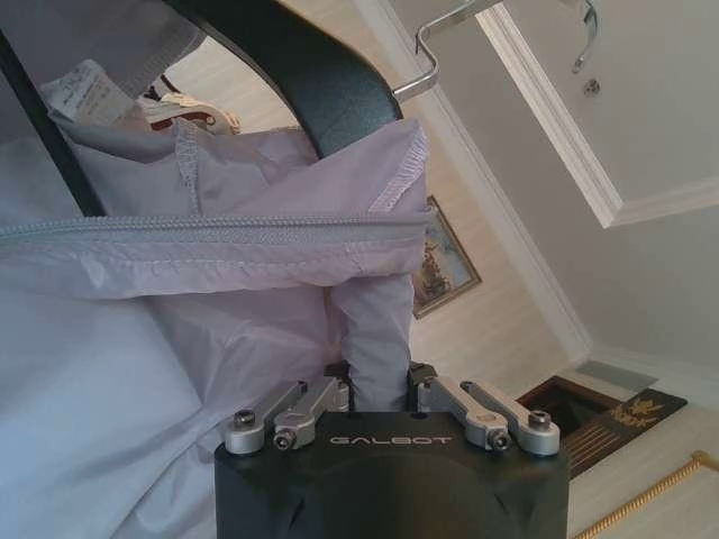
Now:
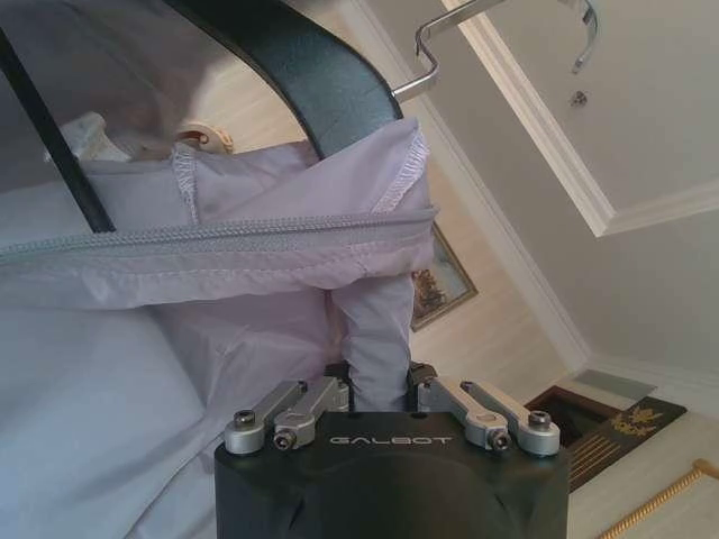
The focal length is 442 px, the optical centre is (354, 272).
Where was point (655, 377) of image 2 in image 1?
[656, 370]
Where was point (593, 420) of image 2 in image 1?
[593, 410]
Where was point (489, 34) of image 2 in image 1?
[501, 15]
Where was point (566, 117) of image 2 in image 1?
[577, 105]
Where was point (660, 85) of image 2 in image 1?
[675, 73]
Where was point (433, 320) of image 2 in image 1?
[436, 308]
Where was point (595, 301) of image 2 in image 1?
[600, 292]
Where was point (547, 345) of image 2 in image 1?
[549, 335]
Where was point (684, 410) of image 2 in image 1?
[685, 402]
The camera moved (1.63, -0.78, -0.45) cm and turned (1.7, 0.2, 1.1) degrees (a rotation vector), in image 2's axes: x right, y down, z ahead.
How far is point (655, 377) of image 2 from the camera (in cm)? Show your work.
Match in image 1: (656, 370)
Lens distortion: small
Corrected for the turn = (656, 370) rotated by (-1.7, -0.2, -1.1) degrees = (658, 378)
Disparity in x = 658 - 655 = 3 px, too small to triangulate
Depth ≈ 276.8 cm
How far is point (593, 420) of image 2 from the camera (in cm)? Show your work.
Match in image 1: (593, 410)
Lens distortion: small
Corrected for the turn = (593, 410) rotated by (-1.7, -0.2, -1.1) degrees = (596, 420)
Disparity in x = 596 - 593 = 3 px, too small to triangulate
Depth ≈ 293.1 cm
